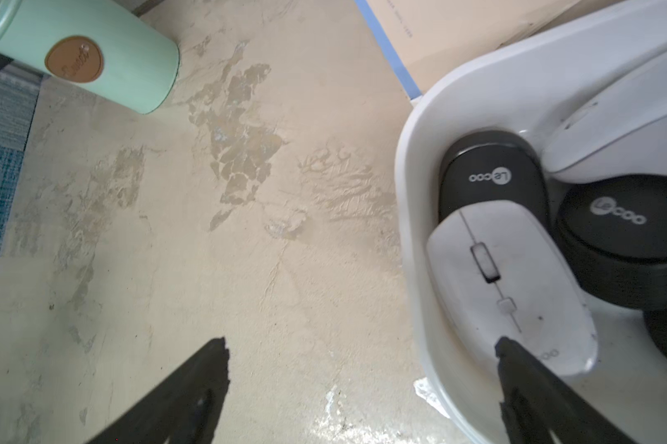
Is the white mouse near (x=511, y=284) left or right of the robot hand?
right
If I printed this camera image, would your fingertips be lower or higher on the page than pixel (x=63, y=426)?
higher
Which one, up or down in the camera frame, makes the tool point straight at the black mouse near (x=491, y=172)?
up
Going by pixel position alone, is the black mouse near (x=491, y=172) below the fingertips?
no
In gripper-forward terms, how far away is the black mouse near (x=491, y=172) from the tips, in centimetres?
8.5
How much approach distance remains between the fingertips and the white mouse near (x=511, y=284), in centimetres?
3.5
